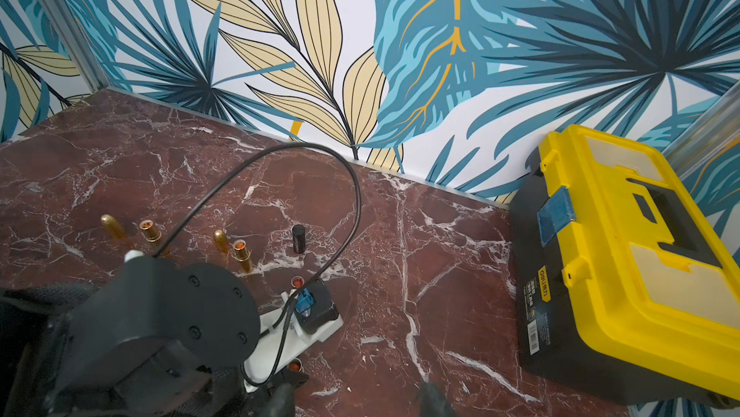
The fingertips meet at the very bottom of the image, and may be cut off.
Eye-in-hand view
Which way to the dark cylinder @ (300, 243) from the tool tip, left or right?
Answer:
left
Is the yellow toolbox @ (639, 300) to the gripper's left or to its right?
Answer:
right
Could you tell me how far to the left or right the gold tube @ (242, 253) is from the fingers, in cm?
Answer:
left by 16.3
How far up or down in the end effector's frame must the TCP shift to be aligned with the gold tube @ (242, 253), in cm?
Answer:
down by 10.6
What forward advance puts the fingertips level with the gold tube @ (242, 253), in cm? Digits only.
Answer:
28.1
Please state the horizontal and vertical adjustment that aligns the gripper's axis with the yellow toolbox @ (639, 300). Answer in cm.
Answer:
right by 26.4, down by 7.6
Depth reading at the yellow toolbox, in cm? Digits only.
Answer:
26.0
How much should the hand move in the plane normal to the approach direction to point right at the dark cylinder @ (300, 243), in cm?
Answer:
left by 9.0, down by 11.5
